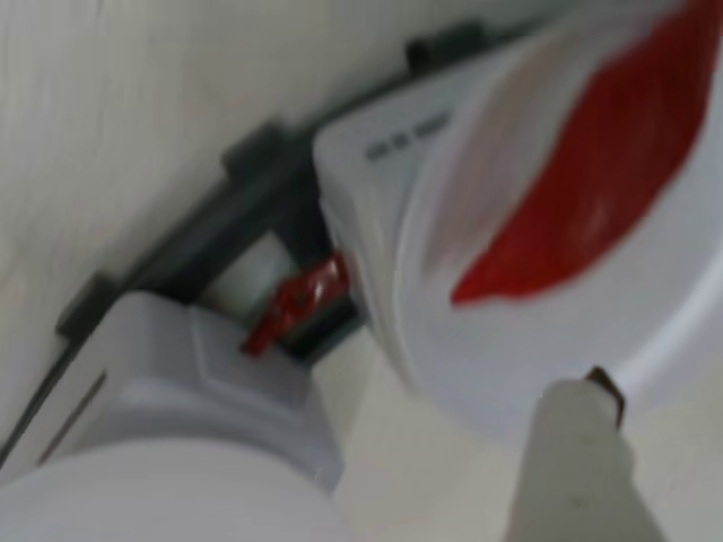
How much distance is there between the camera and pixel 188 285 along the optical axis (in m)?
0.270

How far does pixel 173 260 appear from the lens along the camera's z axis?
0.267 m

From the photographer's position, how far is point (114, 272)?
0.271m

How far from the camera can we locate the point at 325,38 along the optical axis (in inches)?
10.85

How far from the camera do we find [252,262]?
28.1 cm

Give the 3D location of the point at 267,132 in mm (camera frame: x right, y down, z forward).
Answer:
(-45, -51, 278)

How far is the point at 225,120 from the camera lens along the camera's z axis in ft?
0.885

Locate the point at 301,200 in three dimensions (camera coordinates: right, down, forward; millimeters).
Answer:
(-32, -25, 277)

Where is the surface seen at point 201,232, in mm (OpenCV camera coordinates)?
(-68, -13, 268)

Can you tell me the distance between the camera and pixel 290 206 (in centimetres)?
27.6

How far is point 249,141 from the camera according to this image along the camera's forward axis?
276 mm

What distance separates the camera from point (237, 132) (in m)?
0.273
